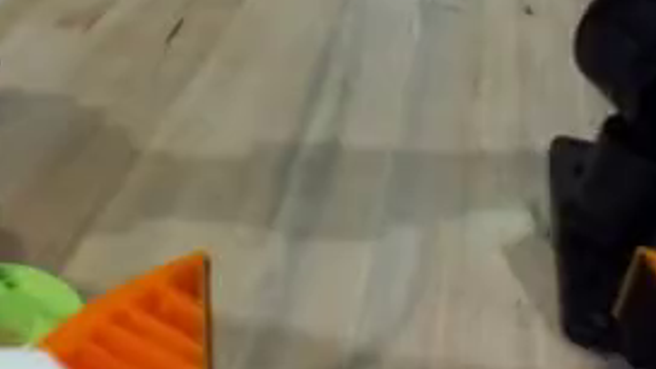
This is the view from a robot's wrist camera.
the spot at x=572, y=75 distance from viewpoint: 71.4 centimeters
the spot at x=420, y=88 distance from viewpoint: 65.4 centimeters
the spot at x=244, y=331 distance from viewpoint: 40.4 centimeters
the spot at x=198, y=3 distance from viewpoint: 71.6 centimeters
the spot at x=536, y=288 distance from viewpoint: 47.6 centimeters
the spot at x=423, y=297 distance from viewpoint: 45.2 centimeters
